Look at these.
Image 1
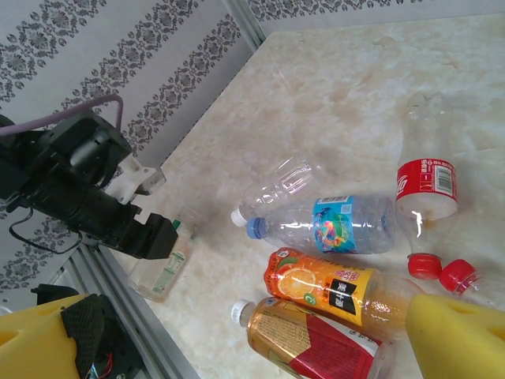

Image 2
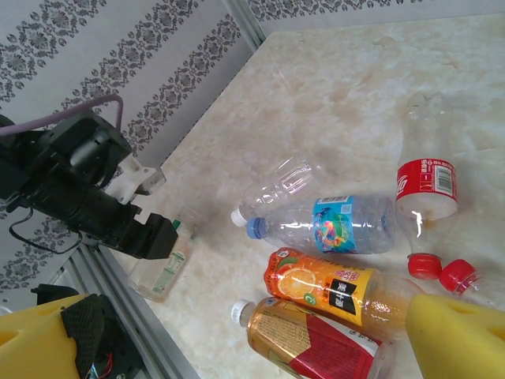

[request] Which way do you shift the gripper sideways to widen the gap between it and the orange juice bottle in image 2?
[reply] left
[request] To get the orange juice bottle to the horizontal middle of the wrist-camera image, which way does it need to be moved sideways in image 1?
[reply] left
